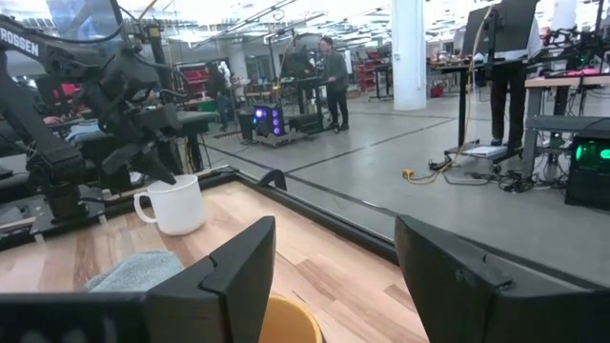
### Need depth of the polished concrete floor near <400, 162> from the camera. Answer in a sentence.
The depth of the polished concrete floor near <400, 162> is 11.9 feet.

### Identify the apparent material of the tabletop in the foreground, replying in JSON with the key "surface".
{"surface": "light wood or wood-look planks"}

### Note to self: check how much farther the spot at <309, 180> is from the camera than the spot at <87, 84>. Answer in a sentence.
Along the optical axis, the spot at <309, 180> lies beyond the spot at <87, 84> by 9.7 feet.

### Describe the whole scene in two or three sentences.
A gripper reaches over a table holding a mug, a cloth and a rounded yellow-orange object, with a dark robot arm at the left. Behind the table is a large open indoor space with several people standing, pillars, cables and assorted equipment.

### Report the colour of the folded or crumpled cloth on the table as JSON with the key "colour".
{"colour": "grey"}

